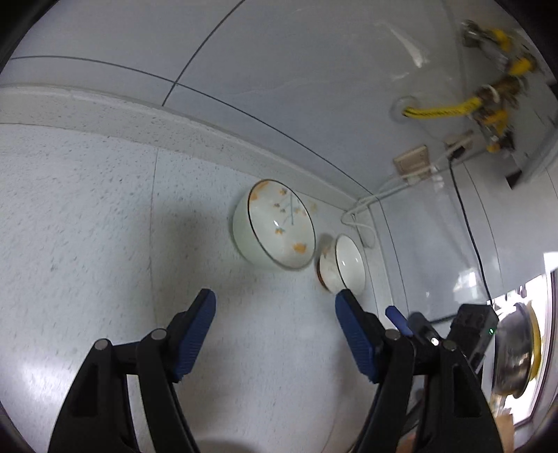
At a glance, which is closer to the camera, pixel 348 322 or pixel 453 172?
pixel 348 322

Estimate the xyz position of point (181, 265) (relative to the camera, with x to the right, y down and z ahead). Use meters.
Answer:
(-0.105, 0.034, 0.219)

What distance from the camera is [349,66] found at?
17.6 cm

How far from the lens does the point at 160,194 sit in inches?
8.87

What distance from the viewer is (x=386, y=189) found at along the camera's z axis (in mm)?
512

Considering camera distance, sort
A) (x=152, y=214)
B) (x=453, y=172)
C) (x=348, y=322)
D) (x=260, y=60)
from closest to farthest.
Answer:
1. (x=348, y=322)
2. (x=260, y=60)
3. (x=152, y=214)
4. (x=453, y=172)

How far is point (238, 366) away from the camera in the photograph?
0.719 ft

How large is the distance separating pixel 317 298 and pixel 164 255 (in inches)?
10.15

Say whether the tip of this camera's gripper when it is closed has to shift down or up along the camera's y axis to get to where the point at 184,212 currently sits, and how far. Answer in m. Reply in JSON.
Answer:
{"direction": "up", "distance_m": 0.062}

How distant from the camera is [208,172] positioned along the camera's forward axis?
28.6 centimetres

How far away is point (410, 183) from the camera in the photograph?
491mm

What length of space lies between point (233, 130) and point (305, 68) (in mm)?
131

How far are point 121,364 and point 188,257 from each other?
17.8 centimetres

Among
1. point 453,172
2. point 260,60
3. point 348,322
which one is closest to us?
point 348,322

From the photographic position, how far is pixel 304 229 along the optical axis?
32.1 centimetres

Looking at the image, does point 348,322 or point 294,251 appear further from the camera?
point 294,251

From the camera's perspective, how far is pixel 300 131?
11.40 inches

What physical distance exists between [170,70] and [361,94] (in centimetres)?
23.2

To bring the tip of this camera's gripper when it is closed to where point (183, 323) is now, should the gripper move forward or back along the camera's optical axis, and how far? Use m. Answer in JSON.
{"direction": "back", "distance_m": 0.051}

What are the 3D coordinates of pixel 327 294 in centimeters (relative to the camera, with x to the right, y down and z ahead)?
(9.5, 11.1, 38.1)

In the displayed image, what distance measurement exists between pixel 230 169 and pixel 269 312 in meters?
0.22

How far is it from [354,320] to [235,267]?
0.20m

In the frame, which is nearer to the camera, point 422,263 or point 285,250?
point 285,250

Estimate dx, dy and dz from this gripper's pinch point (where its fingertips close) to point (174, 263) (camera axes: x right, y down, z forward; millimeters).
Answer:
(-111, -3, 83)

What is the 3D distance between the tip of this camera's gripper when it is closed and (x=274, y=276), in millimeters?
180

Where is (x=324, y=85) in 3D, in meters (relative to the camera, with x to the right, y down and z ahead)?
(0.057, -0.179, 0.208)

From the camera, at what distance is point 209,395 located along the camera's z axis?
0.590 ft
